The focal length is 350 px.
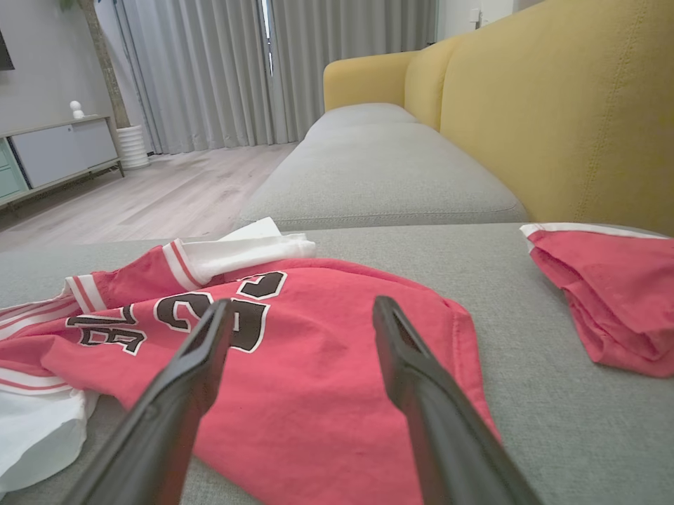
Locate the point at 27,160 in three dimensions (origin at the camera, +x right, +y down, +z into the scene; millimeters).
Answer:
(-1865, -565, 1904)

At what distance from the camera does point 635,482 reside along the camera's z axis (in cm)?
16.4

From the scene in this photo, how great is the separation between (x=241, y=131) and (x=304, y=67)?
0.880 metres

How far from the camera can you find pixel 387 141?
107.9 cm

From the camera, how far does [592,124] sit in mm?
538

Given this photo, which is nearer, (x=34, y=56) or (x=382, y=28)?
(x=34, y=56)

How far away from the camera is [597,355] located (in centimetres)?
22.9

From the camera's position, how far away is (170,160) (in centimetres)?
331.8

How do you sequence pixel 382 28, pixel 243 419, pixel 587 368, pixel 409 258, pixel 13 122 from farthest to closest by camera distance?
pixel 382 28
pixel 13 122
pixel 409 258
pixel 587 368
pixel 243 419

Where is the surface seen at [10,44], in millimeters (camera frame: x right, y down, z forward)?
(-2202, -1427, 2123)

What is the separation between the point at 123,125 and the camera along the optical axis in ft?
9.921

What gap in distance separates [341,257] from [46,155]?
8.442 feet

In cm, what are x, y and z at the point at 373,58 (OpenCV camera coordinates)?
(25.2, -137.4, 259.3)

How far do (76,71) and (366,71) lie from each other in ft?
7.777

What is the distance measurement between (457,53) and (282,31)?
2.534 meters

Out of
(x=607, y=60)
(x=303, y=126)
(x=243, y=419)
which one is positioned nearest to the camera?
(x=243, y=419)

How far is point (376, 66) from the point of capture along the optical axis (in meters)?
2.547

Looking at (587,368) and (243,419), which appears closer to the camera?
(243,419)

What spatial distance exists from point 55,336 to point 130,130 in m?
3.365

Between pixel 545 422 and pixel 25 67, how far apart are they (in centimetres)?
339.3

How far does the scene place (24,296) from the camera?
1.082 ft

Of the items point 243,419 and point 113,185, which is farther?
point 113,185

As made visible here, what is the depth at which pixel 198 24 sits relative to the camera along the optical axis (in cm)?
327.9
